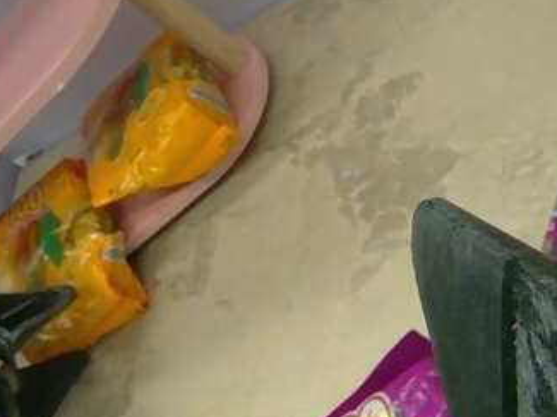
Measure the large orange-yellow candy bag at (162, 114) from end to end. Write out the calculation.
True size: about 13.3 cm
Edges: (88, 152), (219, 86)
Apparent size = sqrt((219 - 88)^2 + (152 - 86)^2) = 147 px
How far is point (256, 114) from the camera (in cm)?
64.7
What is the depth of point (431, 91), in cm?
53.8
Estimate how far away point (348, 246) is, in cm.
52.4
